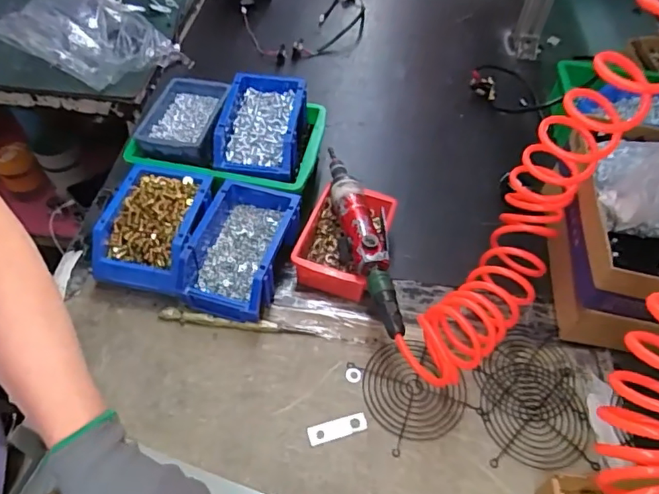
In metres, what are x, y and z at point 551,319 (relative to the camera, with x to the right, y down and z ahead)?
(0.271, 0.088, 0.621)

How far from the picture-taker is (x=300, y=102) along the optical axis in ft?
2.31

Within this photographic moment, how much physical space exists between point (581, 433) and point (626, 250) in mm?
212

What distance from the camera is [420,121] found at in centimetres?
83.4

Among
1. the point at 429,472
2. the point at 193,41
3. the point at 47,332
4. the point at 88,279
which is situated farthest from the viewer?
the point at 193,41

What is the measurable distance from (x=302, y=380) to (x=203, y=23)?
0.82 metres

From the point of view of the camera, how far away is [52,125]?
1264 millimetres

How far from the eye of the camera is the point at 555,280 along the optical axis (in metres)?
0.63

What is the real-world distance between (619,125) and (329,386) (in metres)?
0.39

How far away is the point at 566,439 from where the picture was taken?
53.1 cm

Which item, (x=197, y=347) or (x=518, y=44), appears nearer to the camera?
(x=197, y=347)

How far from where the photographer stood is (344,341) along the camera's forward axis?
595mm

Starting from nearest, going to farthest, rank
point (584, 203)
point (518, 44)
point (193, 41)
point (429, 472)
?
point (429, 472)
point (584, 203)
point (518, 44)
point (193, 41)

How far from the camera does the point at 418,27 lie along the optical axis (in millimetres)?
1003

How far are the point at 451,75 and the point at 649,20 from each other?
53.4cm

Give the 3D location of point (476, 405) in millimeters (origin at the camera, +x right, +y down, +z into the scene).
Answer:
(160, 172, 555)

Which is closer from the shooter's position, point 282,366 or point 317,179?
point 282,366

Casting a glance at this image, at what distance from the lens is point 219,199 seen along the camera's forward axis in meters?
0.63

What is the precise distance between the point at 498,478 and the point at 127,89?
79.7 centimetres

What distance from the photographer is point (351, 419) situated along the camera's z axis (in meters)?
0.54

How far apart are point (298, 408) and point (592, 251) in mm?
349

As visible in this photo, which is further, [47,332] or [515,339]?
[515,339]

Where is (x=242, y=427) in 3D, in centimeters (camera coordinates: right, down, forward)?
(-9.0, 18.8, 53.0)
